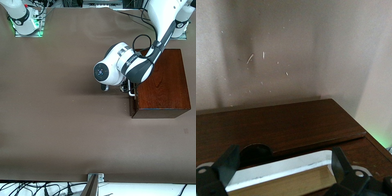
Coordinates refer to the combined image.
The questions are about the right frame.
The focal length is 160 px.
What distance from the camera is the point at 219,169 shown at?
0.370ft

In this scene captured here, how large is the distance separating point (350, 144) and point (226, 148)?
0.158 metres

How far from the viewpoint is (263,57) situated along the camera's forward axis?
0.241 metres

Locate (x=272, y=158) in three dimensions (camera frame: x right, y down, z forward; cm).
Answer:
(-2.6, 7.1, 18.3)

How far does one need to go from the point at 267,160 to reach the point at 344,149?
98mm

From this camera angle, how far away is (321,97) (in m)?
0.319

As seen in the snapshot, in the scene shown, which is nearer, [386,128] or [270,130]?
[270,130]

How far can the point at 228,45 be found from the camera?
8.54 inches

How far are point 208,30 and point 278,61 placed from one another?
10.4cm

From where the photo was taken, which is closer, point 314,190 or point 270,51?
point 314,190

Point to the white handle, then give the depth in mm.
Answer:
[280, 172], 140 mm

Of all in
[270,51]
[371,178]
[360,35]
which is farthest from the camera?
[360,35]

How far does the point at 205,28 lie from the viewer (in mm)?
198

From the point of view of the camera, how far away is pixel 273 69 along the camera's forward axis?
10.09 inches

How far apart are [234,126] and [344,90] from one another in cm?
22.6

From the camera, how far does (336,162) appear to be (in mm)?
133

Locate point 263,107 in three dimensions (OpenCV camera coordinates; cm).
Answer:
(-5.2, 1.6, 27.0)

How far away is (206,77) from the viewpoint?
0.744ft
